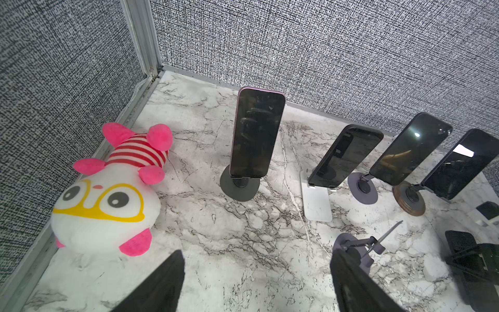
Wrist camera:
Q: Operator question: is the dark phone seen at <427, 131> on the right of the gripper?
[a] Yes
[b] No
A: a
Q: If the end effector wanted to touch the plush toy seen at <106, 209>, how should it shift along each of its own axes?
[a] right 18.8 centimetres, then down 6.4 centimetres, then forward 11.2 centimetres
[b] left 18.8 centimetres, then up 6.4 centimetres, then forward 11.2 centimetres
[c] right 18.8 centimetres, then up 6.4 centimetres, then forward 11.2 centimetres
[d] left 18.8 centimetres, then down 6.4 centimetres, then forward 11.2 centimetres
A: d
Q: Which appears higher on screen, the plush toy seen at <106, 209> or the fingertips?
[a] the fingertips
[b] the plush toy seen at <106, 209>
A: b
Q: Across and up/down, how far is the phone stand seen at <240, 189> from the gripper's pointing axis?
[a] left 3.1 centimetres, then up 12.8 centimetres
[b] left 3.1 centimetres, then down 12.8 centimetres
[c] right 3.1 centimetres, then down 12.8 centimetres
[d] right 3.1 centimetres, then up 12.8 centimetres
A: b
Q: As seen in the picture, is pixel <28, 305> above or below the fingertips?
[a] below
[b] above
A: a
